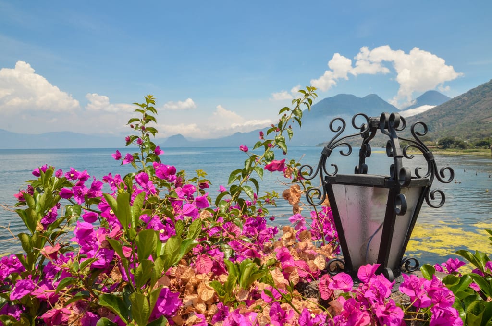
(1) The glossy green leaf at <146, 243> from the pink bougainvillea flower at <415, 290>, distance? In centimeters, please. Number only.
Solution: 54.1
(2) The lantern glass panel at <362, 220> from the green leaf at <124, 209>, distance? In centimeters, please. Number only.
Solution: 71.6
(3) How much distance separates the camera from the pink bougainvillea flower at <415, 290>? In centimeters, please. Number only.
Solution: 71.4
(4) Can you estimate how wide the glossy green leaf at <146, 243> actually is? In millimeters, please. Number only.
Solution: 40
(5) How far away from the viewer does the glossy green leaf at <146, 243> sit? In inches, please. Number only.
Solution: 24.8
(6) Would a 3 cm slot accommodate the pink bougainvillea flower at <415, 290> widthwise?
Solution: no
